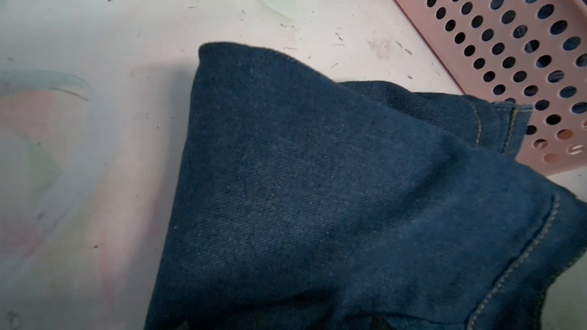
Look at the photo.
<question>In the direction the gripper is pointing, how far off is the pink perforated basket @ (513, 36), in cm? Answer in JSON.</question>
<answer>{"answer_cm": 15.9}</answer>
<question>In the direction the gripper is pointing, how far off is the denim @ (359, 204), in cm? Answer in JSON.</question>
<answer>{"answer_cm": 2.4}</answer>
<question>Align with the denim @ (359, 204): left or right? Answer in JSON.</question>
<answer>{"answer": "right"}</answer>
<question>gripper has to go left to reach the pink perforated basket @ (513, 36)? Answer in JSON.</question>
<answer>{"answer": false}</answer>
